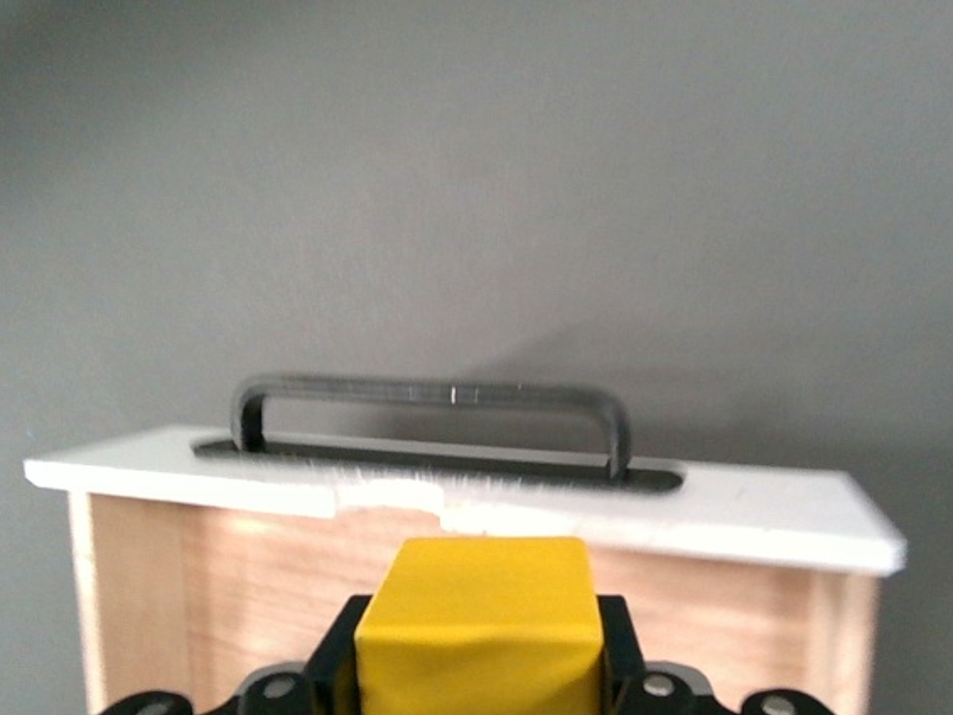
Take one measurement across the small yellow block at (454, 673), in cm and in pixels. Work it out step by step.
Actual size ≈ 4.7 cm
Edges: (358, 673), (599, 673)
Apparent size = 599 - 358 = 241 px
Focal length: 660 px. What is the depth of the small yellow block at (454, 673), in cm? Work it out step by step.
Depth = focal length * actual size / apparent size = 660 * 4.7 / 241 = 12.9 cm
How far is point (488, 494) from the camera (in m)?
0.233
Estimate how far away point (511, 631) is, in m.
0.126
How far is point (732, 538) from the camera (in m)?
0.206
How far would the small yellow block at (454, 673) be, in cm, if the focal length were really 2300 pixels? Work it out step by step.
Depth = focal length * actual size / apparent size = 2300 * 4.7 / 241 = 44.9 cm
